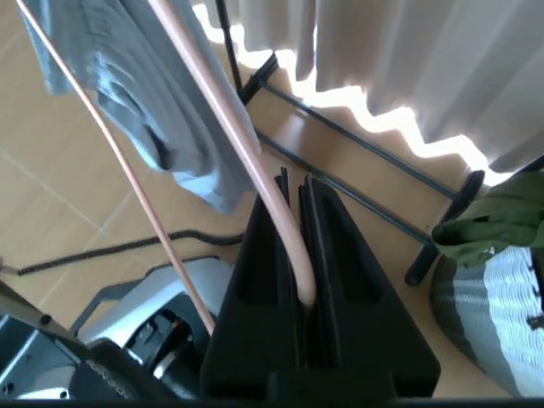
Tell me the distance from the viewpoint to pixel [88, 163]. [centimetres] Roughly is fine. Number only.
114
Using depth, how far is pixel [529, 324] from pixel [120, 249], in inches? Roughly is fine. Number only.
38
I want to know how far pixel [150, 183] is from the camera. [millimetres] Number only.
1112
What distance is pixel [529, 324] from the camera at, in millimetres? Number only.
530
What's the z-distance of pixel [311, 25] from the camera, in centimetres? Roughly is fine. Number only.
98
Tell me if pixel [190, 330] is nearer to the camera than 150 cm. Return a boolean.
true
